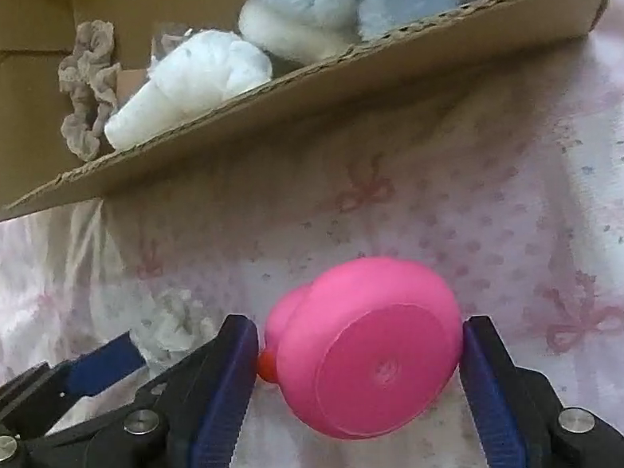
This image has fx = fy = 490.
What's the distance from my viewpoint to the pink rubber toy?
a: 10.3 cm b: 4.9 cm
=> a
Determine the physical width of the pink rubber toy.
a: 4.5 cm b: 2.9 cm c: 1.9 cm d: 1.2 cm
=> a
